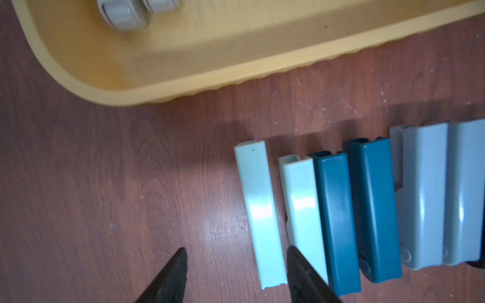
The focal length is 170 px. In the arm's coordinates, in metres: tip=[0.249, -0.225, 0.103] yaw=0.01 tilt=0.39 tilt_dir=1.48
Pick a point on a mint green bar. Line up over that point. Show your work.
Mint green bar: at (251, 158)
Spot straight below the gripper: (236, 194)
Offset right in the image ≈ 0.012 m
Offset up in the image ≈ 0.041 m
Image right, in the arm's axes = (cos(yaw), sin(yaw)) = (cos(0.01), sin(0.01)) = (1.000, 0.010)
Image up, in the arm's axes = (-sin(yaw), cos(yaw)) = (-0.010, 1.000)
Move = offset right × image right + offset up × image up = 0.012 × (1.000, 0.010) + 0.041 × (-0.010, 1.000) = (0.012, 0.041) m
Target = tip + move = (0.249, -0.225) + (0.012, 0.041) = (0.261, -0.184) m
Distance to move = √(0.012² + 0.041²) = 0.043 m
Lined up before the move (within 0.02 m)? 0.043 ≥ 0.02, so no
